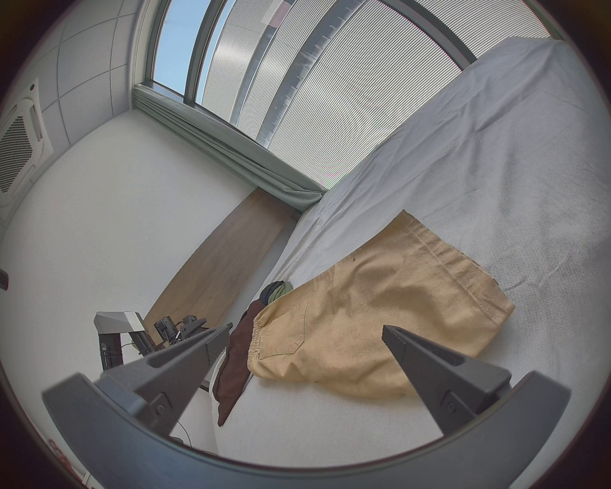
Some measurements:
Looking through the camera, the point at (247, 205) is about 126 centimetres away.
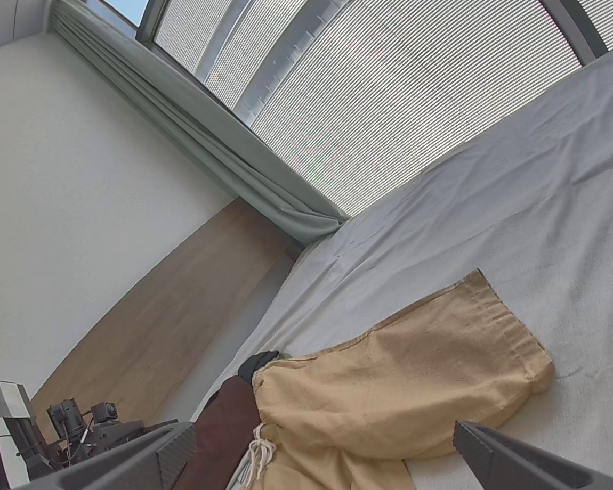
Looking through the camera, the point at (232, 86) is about 133 centimetres away.
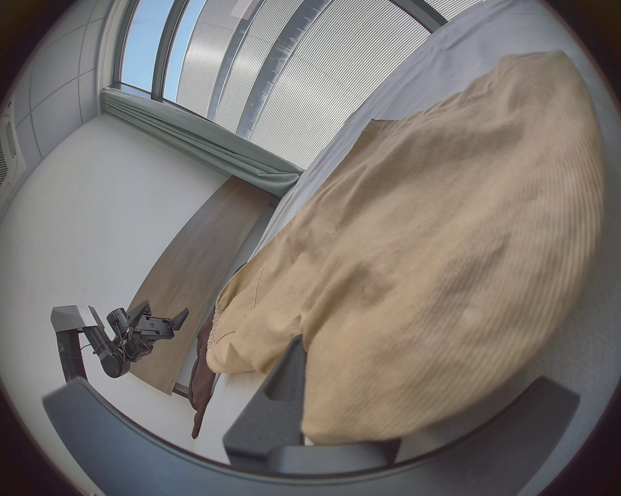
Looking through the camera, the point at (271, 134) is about 103 centimetres away.
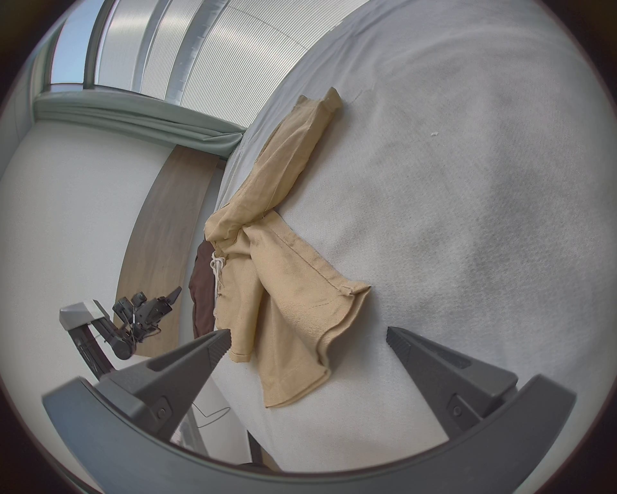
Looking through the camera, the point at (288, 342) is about 15 centimetres away.
